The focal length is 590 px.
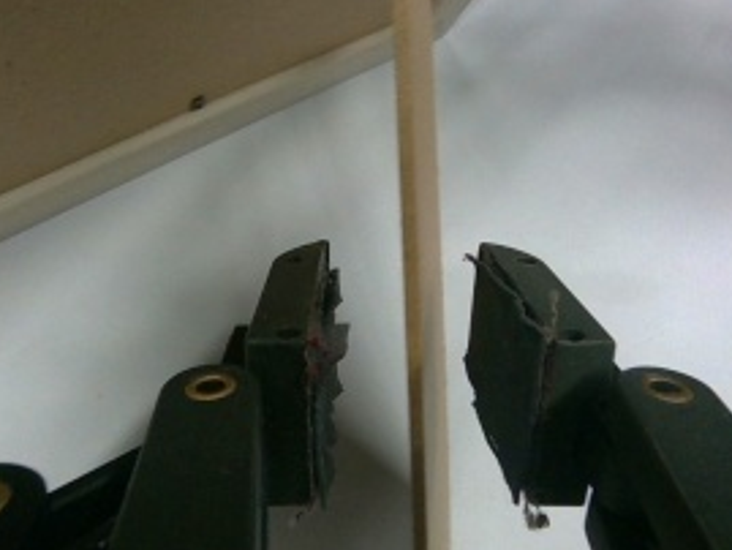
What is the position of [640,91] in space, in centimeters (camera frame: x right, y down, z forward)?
(11.8, -7.9, 25.7)

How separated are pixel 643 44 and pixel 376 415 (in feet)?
0.718

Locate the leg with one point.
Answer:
(423, 221)

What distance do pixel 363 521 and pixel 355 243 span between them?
0.088 m

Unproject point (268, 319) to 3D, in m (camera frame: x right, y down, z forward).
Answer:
(-0.014, 0.006, 0.083)

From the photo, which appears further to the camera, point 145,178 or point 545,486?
point 145,178

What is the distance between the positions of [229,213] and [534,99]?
13.6cm

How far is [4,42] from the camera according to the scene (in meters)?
0.120

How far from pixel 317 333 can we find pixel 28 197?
0.438ft

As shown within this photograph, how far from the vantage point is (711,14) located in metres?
0.293

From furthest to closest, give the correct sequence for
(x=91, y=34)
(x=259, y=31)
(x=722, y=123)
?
(x=722, y=123)
(x=259, y=31)
(x=91, y=34)

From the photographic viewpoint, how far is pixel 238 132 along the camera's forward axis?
0.220 m

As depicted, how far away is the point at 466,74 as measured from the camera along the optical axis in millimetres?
251

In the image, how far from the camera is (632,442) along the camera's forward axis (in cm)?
6.3

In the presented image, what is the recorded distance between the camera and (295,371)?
7.7cm

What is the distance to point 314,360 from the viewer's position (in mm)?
81

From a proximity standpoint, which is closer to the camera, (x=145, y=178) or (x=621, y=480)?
(x=621, y=480)

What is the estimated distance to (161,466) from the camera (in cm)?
5.8
